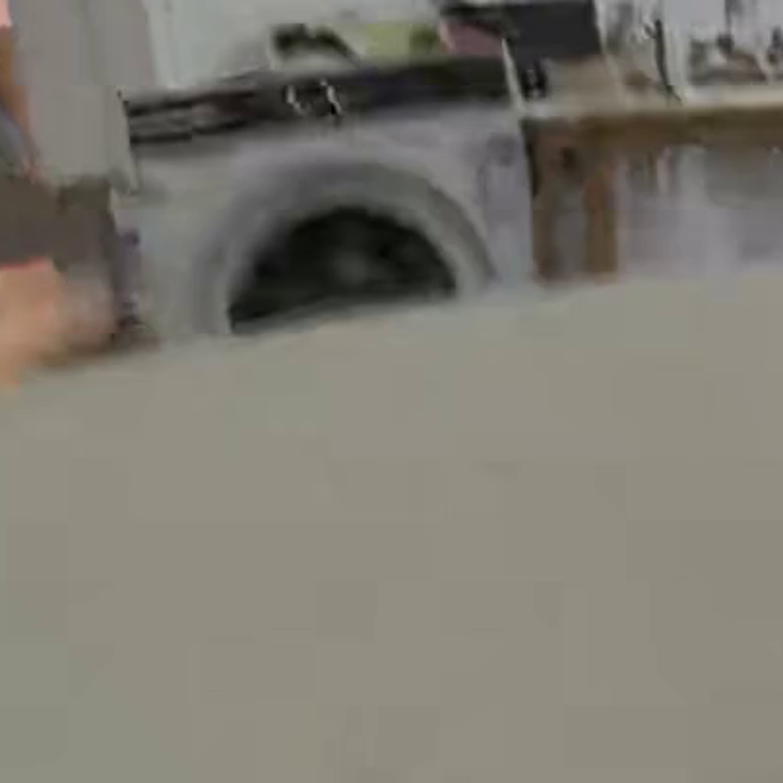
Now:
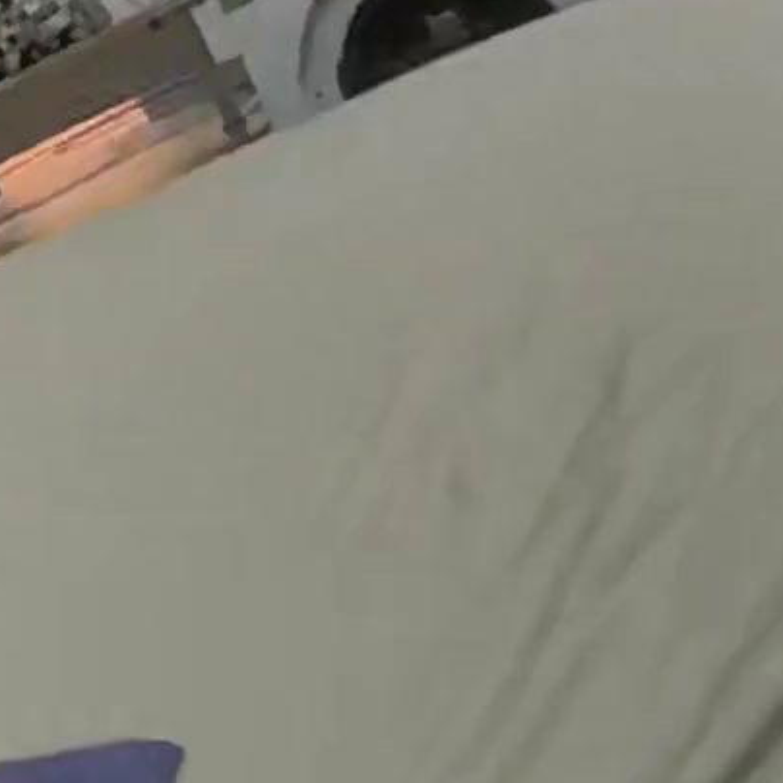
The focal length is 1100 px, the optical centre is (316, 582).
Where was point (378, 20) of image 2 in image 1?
[284, 252]
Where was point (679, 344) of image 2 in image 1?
[461, 750]
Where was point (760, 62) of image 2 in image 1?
[626, 418]
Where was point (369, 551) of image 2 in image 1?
out of view
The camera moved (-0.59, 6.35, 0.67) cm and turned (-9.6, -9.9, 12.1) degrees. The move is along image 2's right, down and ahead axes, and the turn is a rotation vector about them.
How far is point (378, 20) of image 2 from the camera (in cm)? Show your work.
Same point in image 1: (284, 252)
Lens distortion: too large to triangulate
Estimated depth ≈ 151.6 cm
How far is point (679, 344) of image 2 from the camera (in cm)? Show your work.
Same point in image 1: (461, 750)
Lens distortion: too large to triangulate
Estimated depth ≈ 38.5 cm
